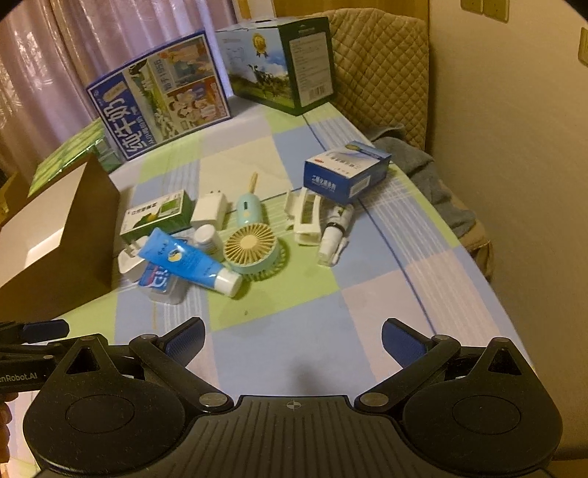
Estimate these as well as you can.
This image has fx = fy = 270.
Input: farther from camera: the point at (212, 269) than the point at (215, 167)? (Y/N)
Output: N
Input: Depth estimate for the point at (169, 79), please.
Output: 17.5 inches
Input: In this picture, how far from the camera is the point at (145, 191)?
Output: 18.3 inches
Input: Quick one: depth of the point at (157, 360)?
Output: 2.8 inches
